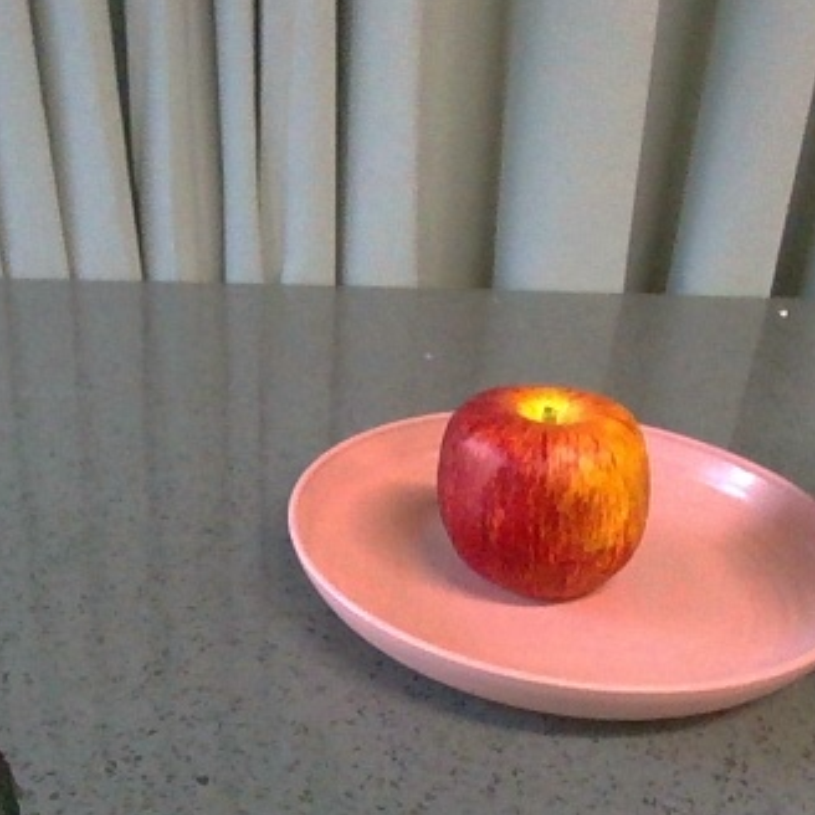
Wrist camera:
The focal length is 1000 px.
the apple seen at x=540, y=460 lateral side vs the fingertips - right
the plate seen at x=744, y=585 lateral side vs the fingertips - right
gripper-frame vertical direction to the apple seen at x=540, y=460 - down
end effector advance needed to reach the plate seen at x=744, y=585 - 22 centimeters
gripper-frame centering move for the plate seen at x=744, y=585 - right: 14 centimeters, then down: 11 centimeters
